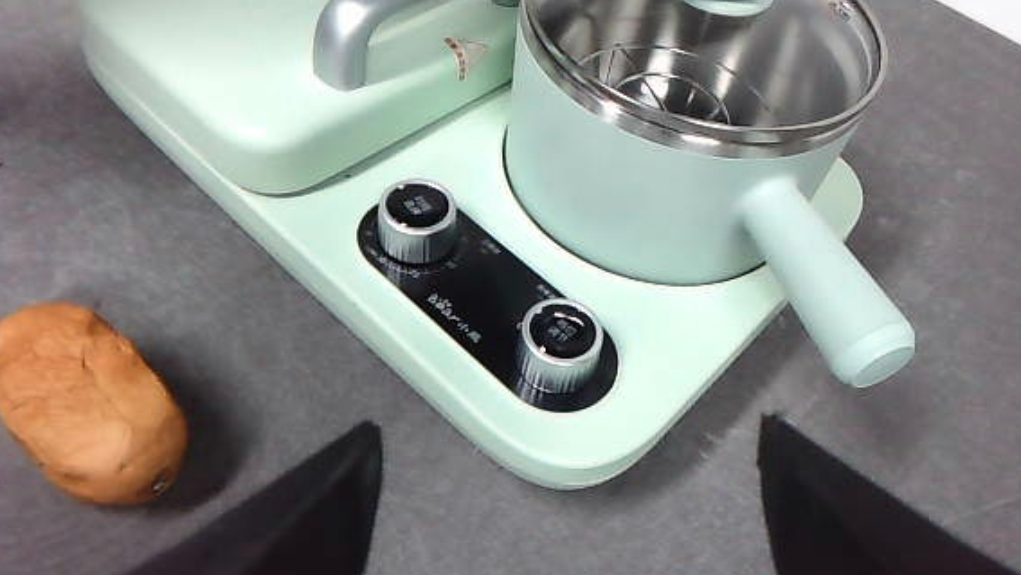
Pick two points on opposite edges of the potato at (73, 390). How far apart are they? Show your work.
True span ~ 9.2 cm
Opposite edges: (11, 314), (159, 495)
Span in pixels = sqrt((159 - 11)**2 + (495 - 314)**2) = 234 px
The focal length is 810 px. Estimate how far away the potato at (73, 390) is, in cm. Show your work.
Distance = focal length * true span / span in pixels = 810 * 9.2 / 234 = 31.8 cm
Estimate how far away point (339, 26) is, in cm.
34.9
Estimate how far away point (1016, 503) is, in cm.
38.6
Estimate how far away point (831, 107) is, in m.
0.36
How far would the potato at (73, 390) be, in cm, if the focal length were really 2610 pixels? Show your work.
Distance = focal length * true span / span in pixels = 2610 * 9.2 / 234 = 102.6 cm
